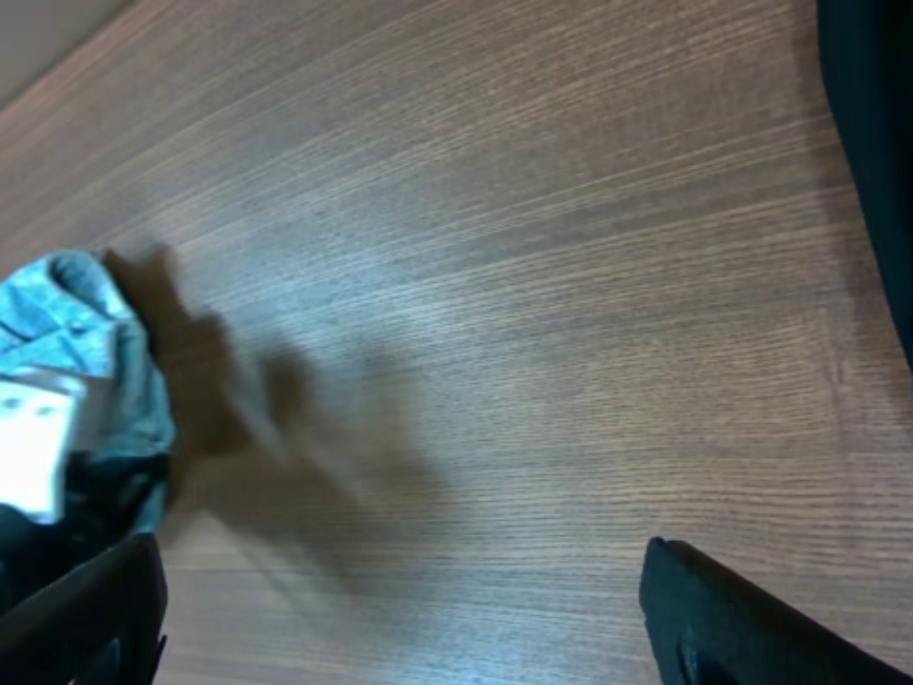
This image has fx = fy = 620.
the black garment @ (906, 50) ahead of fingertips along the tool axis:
15 cm
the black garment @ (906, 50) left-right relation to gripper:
right
